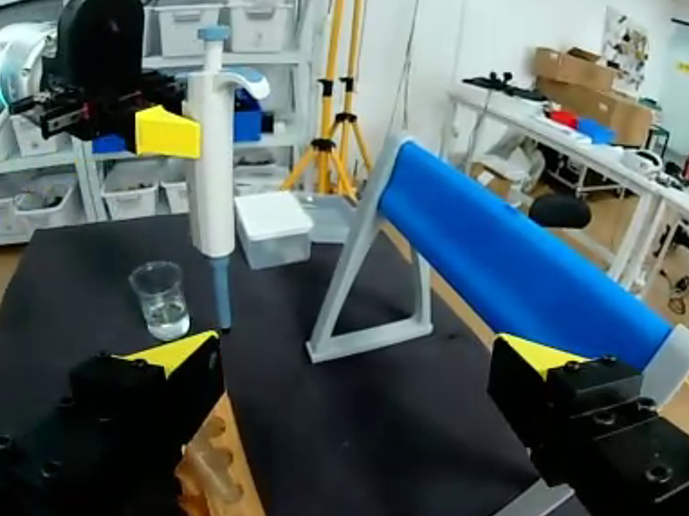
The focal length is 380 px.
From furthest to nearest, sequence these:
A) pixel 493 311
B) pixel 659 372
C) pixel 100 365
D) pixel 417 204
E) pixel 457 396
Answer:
pixel 457 396 > pixel 417 204 > pixel 493 311 > pixel 659 372 > pixel 100 365

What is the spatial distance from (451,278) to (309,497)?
0.243 metres

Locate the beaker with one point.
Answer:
(157, 300)

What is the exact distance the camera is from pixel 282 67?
2071 millimetres

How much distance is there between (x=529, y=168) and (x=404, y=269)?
251.8 cm

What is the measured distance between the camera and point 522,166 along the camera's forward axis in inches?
104.39

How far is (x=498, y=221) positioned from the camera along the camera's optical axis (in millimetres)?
224

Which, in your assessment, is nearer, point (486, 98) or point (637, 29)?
point (486, 98)

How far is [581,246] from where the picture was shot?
7.063 feet

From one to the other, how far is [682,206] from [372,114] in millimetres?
2025

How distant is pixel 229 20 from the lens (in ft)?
4.577

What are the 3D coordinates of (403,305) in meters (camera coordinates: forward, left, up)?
(0.543, -0.084, -0.070)

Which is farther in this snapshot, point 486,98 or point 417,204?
point 486,98

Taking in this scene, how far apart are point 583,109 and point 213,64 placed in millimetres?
3203

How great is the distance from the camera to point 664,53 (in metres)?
3.283

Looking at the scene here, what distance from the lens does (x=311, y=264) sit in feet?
1.989

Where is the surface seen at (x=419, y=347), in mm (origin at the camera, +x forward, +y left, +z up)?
(476, -95, -116)

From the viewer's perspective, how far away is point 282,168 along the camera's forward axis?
2.094 meters
